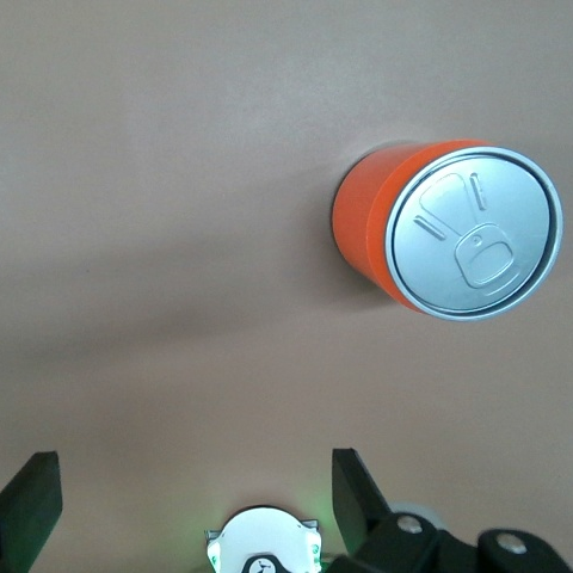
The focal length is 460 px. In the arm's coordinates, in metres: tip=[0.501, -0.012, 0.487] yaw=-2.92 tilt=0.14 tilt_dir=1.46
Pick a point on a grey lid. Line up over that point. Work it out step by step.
Grey lid: at (475, 227)
Going straight down, the gripper lands at: (231, 244)
Gap right in the image ~ 0.231 m
Gap up in the image ~ 0.044 m
Image right, in the arm's axes = (cos(yaw), sin(yaw)) = (cos(-2.92), sin(-2.92)) = (-0.976, -0.220)
Image up, in the arm's axes = (-sin(yaw), cos(yaw)) = (0.220, -0.976)
Move = gap right * image right + gap up * image up = 0.231 * (-0.976, -0.220) + 0.044 * (0.220, -0.976) = (-0.216, -0.094) m
New position = tip + move = (0.501, -0.012) + (-0.216, -0.094) = (0.285, -0.106) m
Length of the move = sqrt((-0.216)**2 + (-0.094)**2) = 0.236 m
Lined up already (within 0.02 m)? 0.236 >= 0.02, so no
